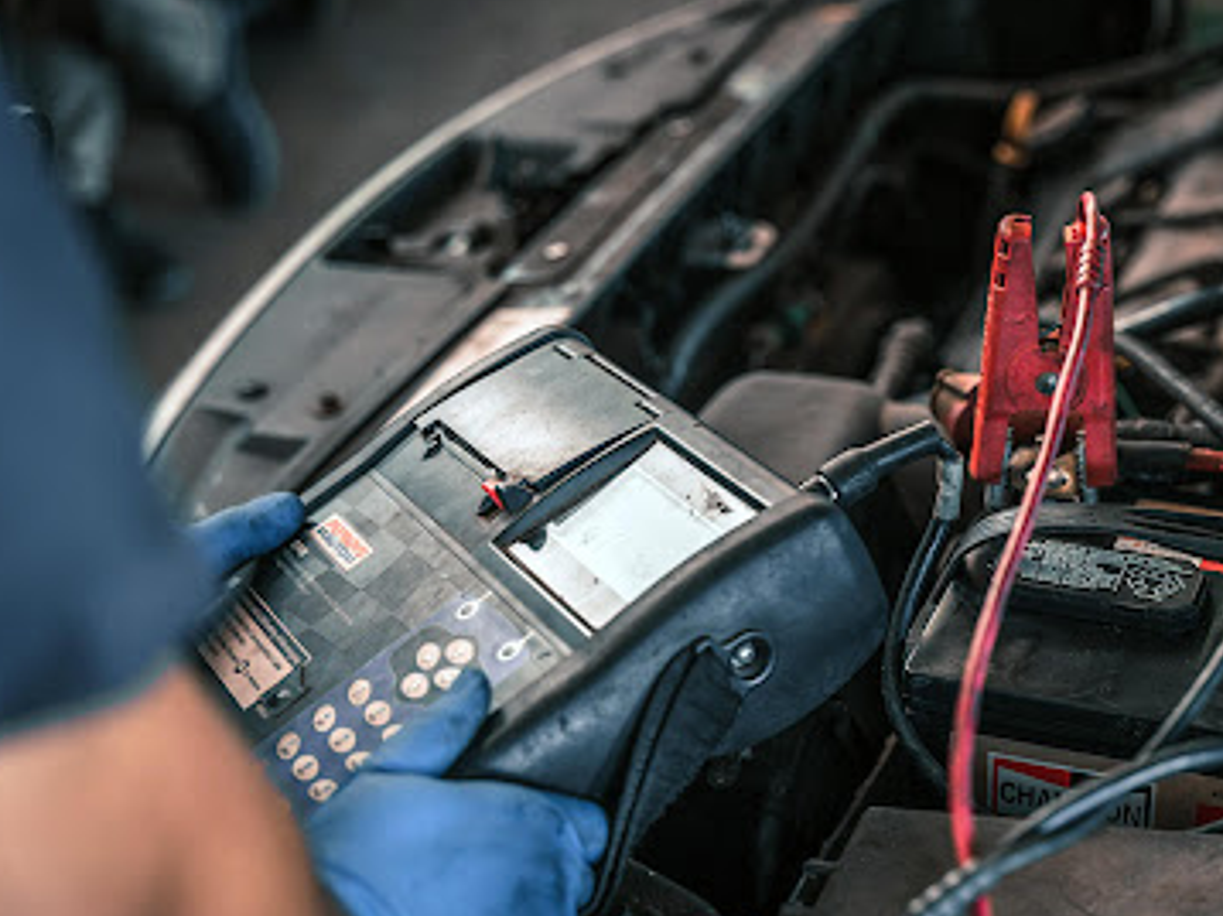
depth reading for the red jumper clamp at pixel (1043, 360): 970 millimeters.
depth reading for the battery tester: 906 millimeters.
depth reading for the blue nitrile glove at pixel (456, 890): 810 millimeters.
depth reading for the spot at (1, 504): 606 millimeters.
depth reading for the spot at (1006, 794): 945 millimeters.
